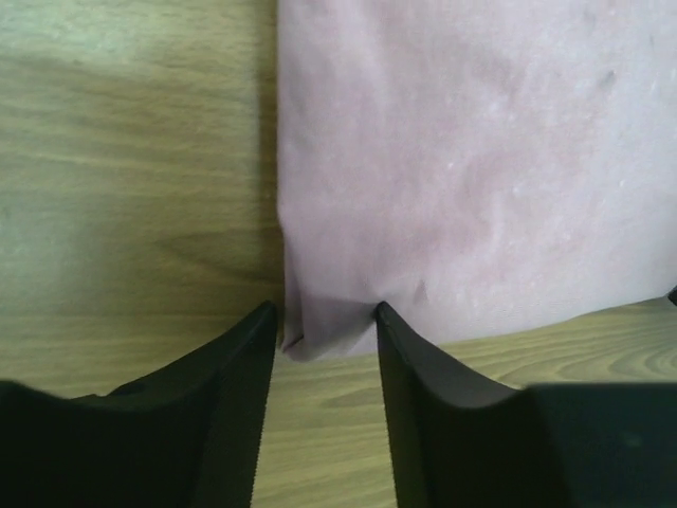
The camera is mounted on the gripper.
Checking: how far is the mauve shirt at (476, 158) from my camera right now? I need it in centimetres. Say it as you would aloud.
sixteen centimetres

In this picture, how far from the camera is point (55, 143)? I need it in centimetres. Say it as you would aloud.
eleven centimetres

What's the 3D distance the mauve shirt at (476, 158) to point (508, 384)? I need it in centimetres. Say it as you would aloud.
thirteen centimetres

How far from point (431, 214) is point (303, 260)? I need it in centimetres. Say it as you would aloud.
five centimetres

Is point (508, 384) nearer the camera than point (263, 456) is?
no

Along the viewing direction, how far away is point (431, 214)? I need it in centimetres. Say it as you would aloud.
sixteen centimetres

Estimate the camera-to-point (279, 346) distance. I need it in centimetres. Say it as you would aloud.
sixteen centimetres

